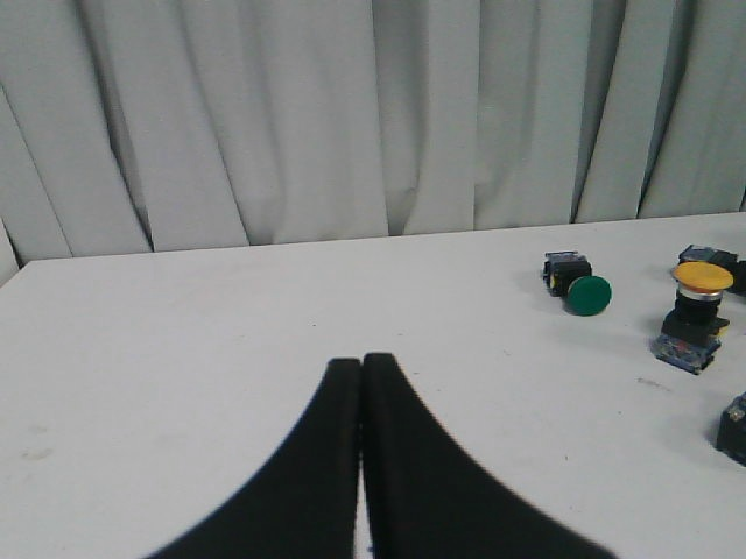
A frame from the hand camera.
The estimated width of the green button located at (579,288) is 38 millimeters.
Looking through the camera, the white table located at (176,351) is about 528 millimeters away.
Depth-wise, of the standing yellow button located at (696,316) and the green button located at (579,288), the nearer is the standing yellow button.
